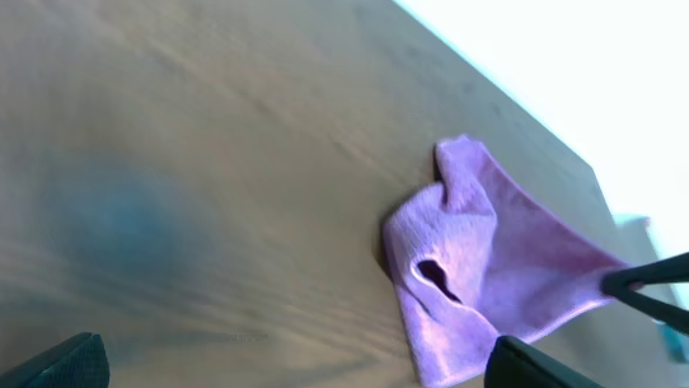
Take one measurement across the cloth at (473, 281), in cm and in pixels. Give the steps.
True size ≈ 15.2 cm
Edge pixels: (393, 214), (540, 338)
Size in pixels = sqrt((540 - 393)^2 + (338 - 214)^2) = 192 px
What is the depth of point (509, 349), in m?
0.086
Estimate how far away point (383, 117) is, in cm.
44.6
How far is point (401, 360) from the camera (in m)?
0.327
